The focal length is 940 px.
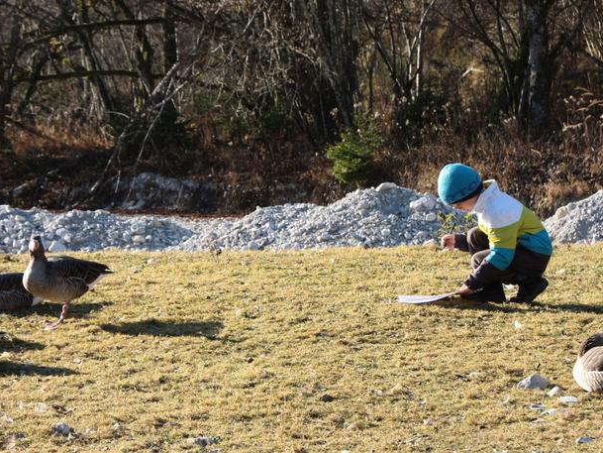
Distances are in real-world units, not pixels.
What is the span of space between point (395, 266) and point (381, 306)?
7.97 feet

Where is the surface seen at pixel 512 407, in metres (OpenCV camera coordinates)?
(1.50, 1.29, 6.75)

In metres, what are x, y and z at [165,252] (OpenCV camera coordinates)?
(-2.08, 0.40, 14.39)

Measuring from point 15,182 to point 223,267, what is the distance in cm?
1416

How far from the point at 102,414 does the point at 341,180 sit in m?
15.3

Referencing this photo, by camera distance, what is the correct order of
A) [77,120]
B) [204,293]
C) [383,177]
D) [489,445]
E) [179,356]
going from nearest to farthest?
[489,445] → [179,356] → [204,293] → [383,177] → [77,120]

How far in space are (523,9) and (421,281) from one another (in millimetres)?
15360

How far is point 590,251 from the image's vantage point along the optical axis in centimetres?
1235

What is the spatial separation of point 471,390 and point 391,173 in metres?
14.9

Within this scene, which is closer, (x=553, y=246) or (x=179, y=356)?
(x=179, y=356)

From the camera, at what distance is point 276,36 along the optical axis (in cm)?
2187

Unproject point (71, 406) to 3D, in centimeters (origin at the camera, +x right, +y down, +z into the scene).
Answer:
(-174, 137, 708)

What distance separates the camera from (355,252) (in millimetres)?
13188

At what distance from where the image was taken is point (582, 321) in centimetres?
876

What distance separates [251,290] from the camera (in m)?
10.8

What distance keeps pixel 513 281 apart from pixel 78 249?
9461 millimetres

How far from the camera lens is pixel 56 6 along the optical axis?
25.1 metres

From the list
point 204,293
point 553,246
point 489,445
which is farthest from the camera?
point 553,246

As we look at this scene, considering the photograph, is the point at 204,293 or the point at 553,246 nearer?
the point at 204,293

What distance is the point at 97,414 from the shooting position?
22.4 feet

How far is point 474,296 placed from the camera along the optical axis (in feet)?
31.0

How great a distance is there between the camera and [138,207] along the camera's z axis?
77.0 ft
